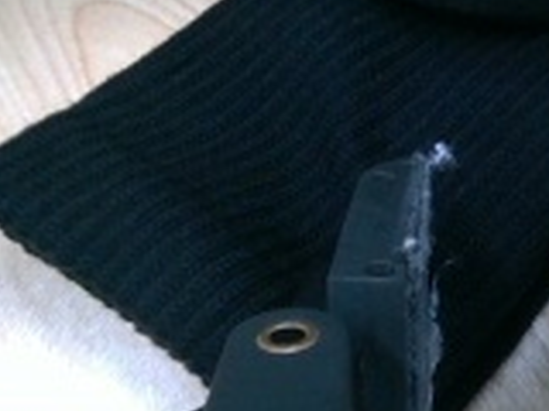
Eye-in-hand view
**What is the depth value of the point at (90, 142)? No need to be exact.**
12 cm

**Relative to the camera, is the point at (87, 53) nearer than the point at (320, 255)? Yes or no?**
no

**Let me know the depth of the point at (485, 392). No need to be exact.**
10 cm

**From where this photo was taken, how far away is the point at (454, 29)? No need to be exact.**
12 cm

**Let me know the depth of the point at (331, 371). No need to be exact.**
6 cm

